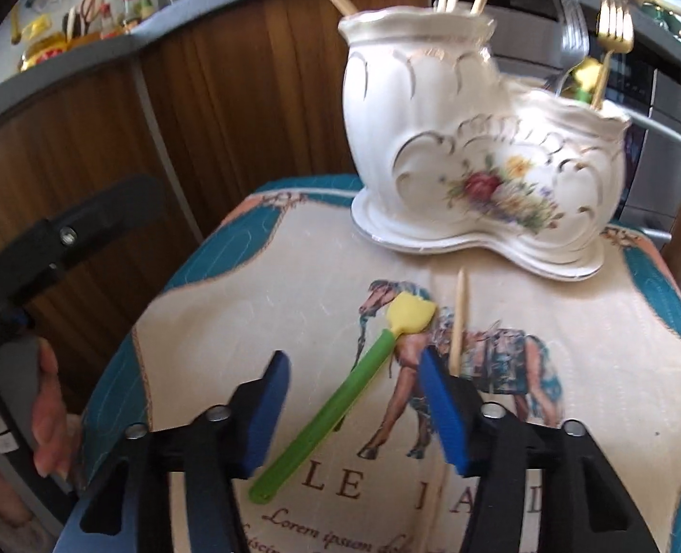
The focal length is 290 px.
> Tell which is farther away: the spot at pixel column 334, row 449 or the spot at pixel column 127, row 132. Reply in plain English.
Of the spot at pixel column 334, row 449 and the spot at pixel column 127, row 132, the one with the larger depth is the spot at pixel column 127, row 132.
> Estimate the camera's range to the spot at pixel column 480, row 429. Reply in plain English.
The z-distance from the camera to the spot at pixel column 480, row 429 is 6.6 cm.
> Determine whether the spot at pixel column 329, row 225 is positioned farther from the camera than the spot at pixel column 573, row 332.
Yes.
